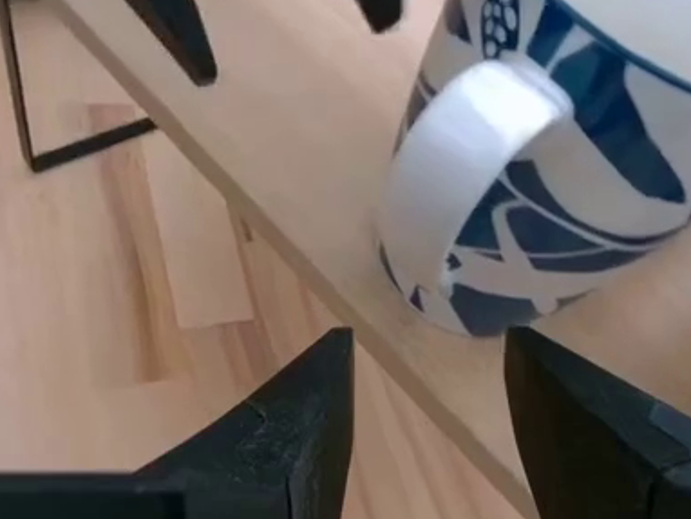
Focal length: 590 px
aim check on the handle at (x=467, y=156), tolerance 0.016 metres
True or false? False
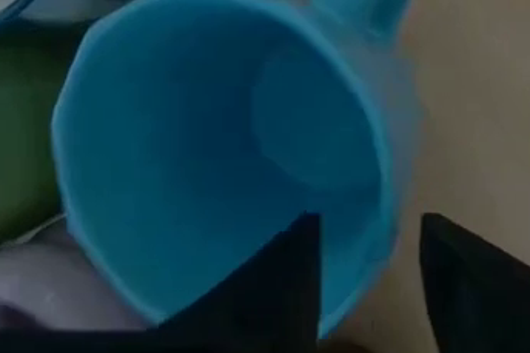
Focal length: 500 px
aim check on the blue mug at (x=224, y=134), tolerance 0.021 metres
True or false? False
